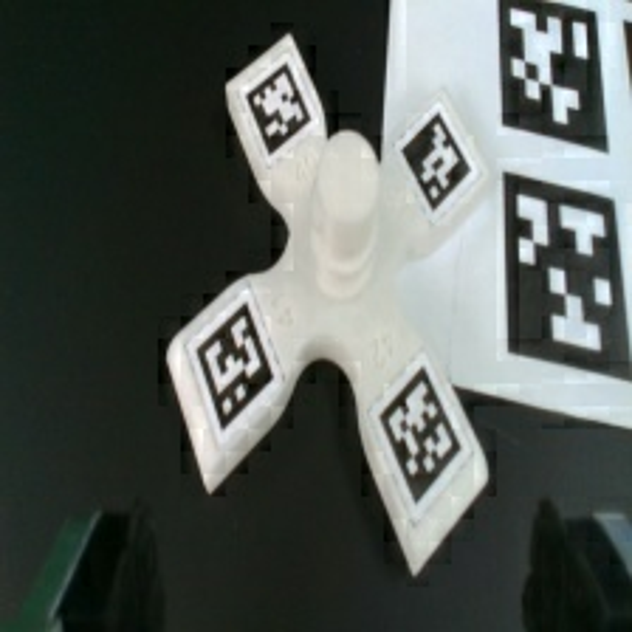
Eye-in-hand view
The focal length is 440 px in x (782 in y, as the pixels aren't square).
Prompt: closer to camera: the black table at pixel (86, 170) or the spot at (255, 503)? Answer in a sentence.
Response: Comparing how far the black table at pixel (86, 170) and the spot at (255, 503) are from the camera, the nearer is the spot at (255, 503).

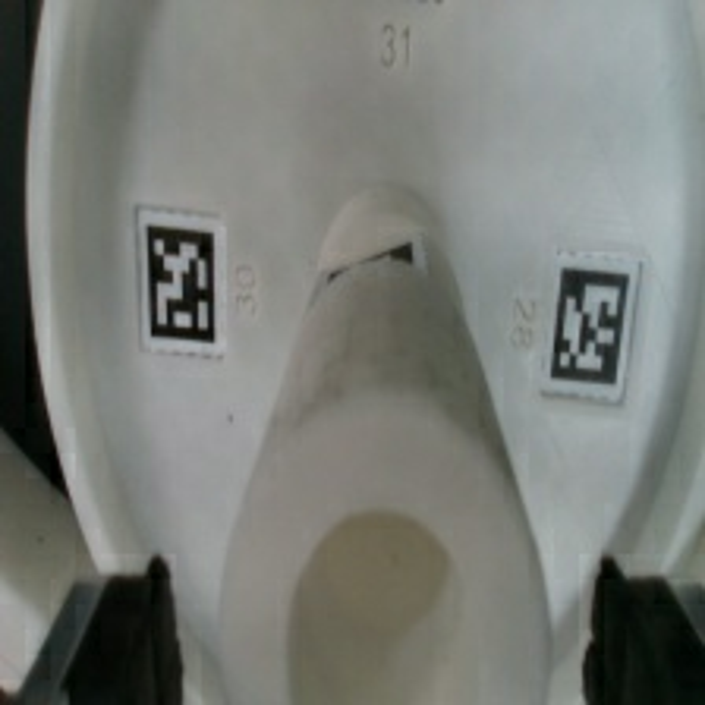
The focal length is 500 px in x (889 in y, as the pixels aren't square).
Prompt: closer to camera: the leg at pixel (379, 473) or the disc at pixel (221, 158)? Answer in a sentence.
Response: Comparing how far the leg at pixel (379, 473) and the disc at pixel (221, 158) are from the camera, the nearer is the leg.

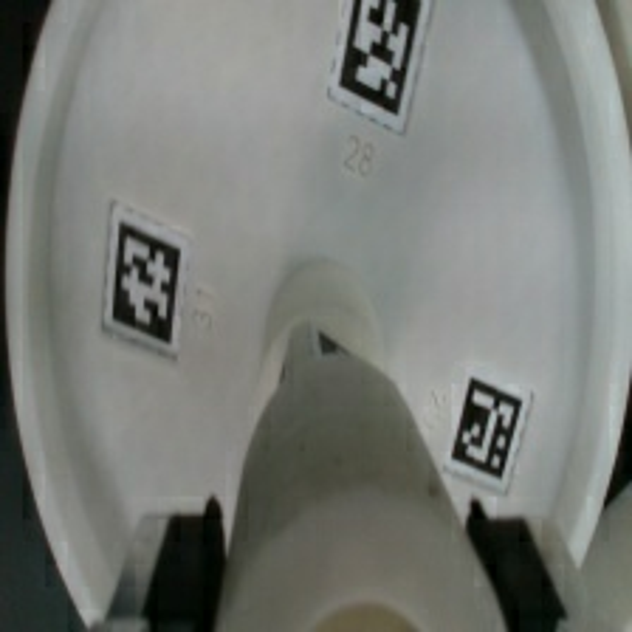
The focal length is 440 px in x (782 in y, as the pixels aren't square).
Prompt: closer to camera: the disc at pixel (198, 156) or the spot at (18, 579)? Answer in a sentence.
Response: Comparing how far the disc at pixel (198, 156) and the spot at (18, 579) are from the camera, the nearer is the disc at pixel (198, 156).

